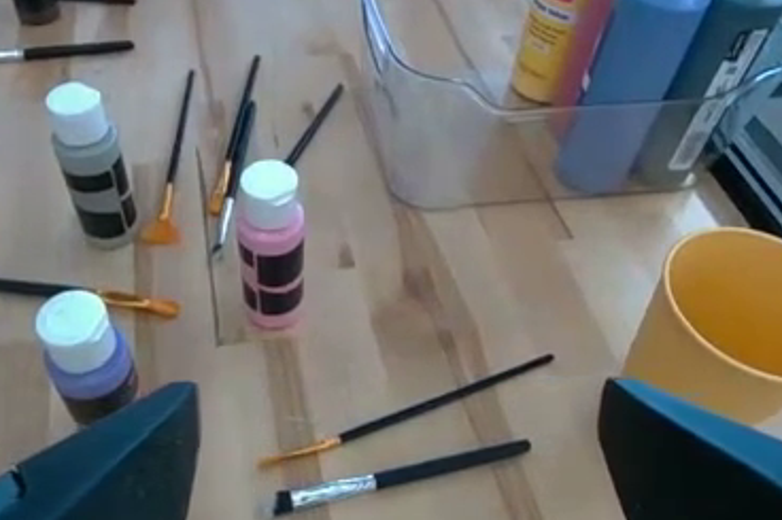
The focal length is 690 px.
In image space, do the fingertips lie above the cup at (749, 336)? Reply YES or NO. NO.
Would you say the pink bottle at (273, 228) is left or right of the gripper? Left.
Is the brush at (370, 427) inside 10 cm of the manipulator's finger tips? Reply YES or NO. NO.
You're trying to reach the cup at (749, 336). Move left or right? Right.
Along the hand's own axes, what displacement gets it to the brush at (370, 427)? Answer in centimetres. Left: 0.1 cm, down: 13.0 cm, forward: 21.1 cm.
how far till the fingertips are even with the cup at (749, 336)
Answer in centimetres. 20.9 cm.
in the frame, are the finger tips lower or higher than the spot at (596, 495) Higher.
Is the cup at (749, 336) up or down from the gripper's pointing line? Down.
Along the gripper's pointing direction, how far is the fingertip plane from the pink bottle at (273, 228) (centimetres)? 22.2 cm.
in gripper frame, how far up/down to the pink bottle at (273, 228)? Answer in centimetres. Down: 2.8 cm.
